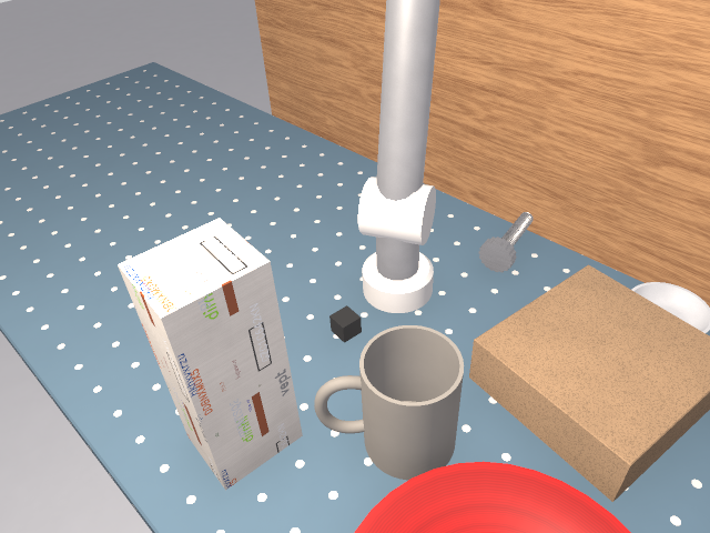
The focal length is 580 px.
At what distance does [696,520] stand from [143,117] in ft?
3.03

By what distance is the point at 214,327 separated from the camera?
1.176ft

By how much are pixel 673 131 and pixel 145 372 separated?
0.73 m

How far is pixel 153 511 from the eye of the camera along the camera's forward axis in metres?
0.44

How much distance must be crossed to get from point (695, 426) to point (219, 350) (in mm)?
390

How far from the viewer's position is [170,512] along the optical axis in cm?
44.1

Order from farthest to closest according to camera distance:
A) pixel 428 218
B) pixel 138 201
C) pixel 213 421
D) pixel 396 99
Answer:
pixel 138 201 > pixel 428 218 > pixel 396 99 > pixel 213 421

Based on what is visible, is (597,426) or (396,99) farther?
(396,99)

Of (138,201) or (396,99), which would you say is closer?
(396,99)

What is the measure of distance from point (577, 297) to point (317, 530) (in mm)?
299

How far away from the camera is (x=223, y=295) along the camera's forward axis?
351mm

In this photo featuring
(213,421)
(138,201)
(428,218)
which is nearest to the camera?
(213,421)

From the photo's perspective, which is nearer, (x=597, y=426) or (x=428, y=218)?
(x=597, y=426)

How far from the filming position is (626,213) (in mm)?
892

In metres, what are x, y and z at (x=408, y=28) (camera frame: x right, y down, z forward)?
(0.042, -0.187, 0.455)

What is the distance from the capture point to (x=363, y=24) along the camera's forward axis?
1.09 metres

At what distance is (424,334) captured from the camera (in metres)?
0.45

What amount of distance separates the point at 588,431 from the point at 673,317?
153 mm

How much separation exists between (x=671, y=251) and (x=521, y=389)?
0.54 meters

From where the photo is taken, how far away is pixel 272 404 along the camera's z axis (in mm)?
437

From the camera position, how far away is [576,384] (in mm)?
450

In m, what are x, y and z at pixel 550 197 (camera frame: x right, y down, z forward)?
(0.331, -0.117, 0.977)

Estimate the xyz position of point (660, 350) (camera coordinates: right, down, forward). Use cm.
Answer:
(25.0, 6.8, 47.2)
